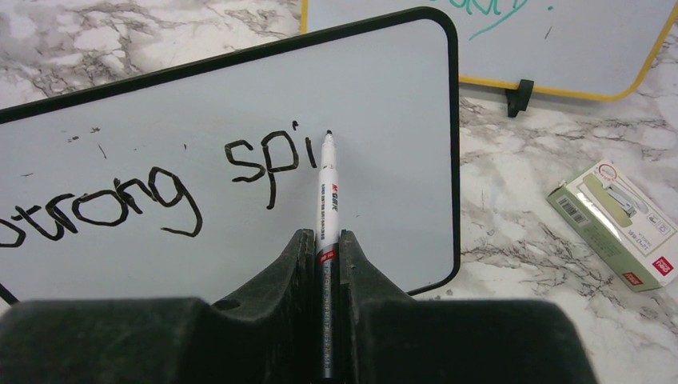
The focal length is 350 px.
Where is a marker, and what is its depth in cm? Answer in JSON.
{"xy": [323, 260], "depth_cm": 11.0}
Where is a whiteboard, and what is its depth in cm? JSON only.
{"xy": [147, 128], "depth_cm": 18.2}
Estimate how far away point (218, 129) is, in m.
0.19
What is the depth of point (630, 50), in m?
0.33
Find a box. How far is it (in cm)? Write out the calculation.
Location: (624, 227)
Endpoints: (595, 250), (649, 200)
Size in the image = √((649 − 595)² + (250 − 200)²) = 74 px
Physical size ≈ 6.2 cm
Depth = focal length × physical size / size in the image = 350 × 6.2 / 74 = 29.3 cm
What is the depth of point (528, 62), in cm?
34.8
